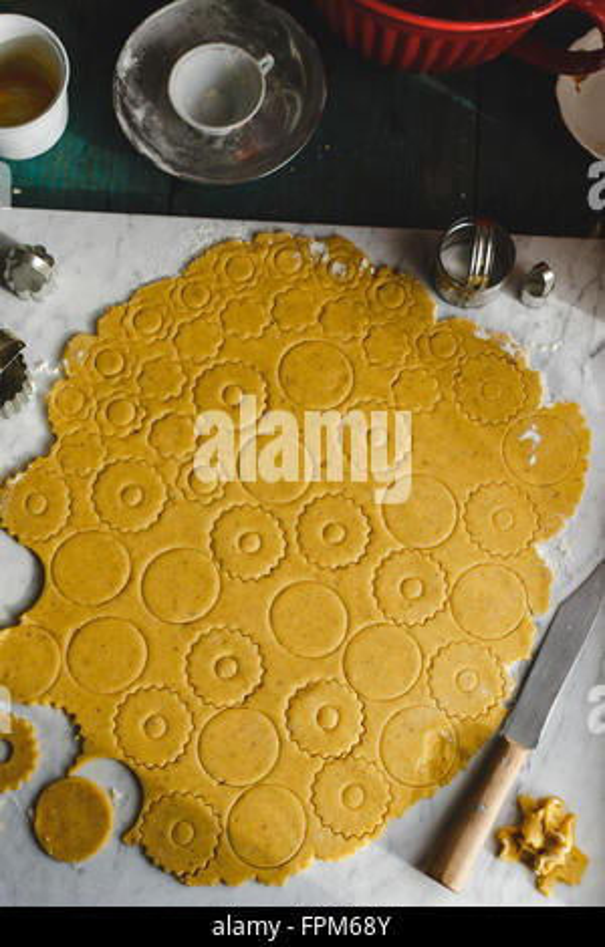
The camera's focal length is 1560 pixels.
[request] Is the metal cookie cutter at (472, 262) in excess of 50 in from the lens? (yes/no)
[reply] no
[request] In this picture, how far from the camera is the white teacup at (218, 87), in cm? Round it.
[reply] The white teacup at (218, 87) sits about 99 cm away.
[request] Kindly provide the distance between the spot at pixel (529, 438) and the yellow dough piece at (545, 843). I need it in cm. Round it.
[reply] Approximately 25 cm.
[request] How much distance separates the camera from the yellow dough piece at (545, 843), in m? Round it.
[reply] About 0.95 m from the camera.
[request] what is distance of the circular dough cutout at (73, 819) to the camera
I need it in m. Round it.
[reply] Roughly 0.93 m.
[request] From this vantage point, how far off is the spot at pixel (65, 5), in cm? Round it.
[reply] Estimated at 101 cm.
